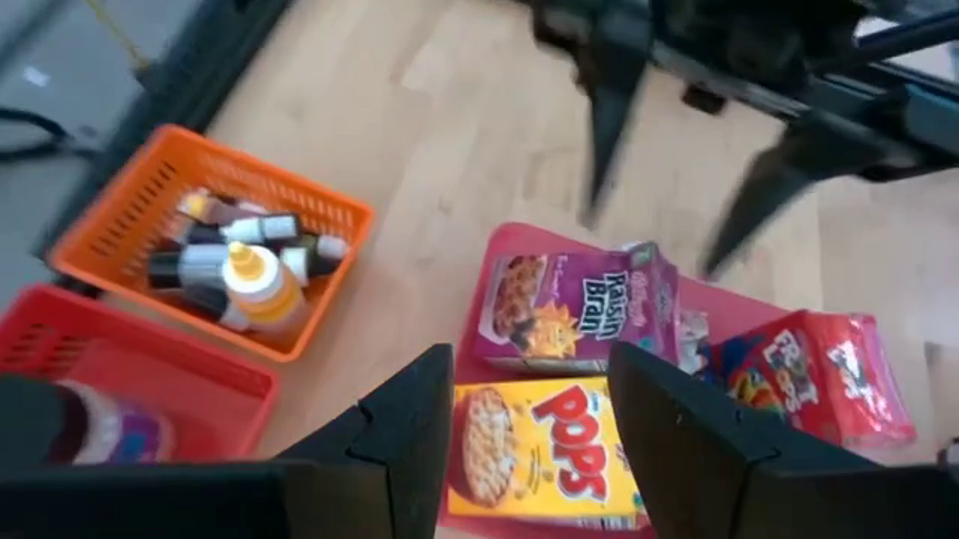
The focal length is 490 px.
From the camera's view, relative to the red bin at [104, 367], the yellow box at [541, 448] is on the right.
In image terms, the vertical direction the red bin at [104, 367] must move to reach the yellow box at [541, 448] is down.
